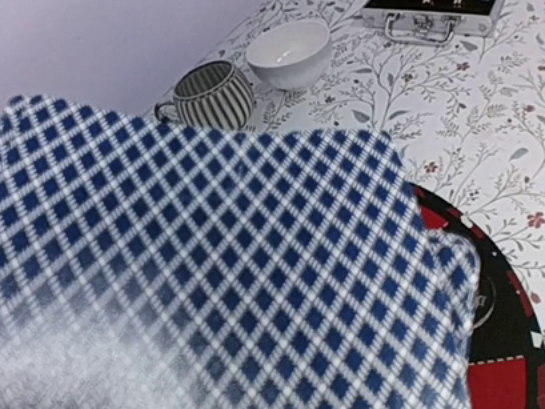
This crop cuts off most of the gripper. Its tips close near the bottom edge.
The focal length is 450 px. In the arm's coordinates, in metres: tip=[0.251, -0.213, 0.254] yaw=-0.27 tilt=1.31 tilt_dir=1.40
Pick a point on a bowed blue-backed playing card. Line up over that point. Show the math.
Bowed blue-backed playing card: pixel (176, 308)
Spot straight below the gripper: (234, 395)
Gap right in the image ≈ 0.013 m (measured in the arm's xy plane; from this camera angle, the point appears left of the landing spot)
Gap up in the image ≈ -0.008 m (measured in the arm's xy plane; from this camera angle, the point appears above the landing spot)
Image right, in the arm's axes = (cos(yaw), sin(yaw)) = (cos(-0.27), sin(-0.27)) = (0.964, -0.267)
Image up, in the arm's axes = (-sin(yaw), cos(yaw)) = (0.267, 0.964)
Move = gap right × image right + gap up × image up = 0.013 × (0.964, -0.267) + (-0.008) × (0.267, 0.964) = (0.010, -0.011) m
New position = tip + move = (0.251, -0.213) + (0.010, -0.011) = (0.261, -0.224) m
Length of the move = √(0.010² + (-0.011)²) = 0.015 m
Lined up before moving (within 0.02 m)? 0.015 < 0.02, so yes
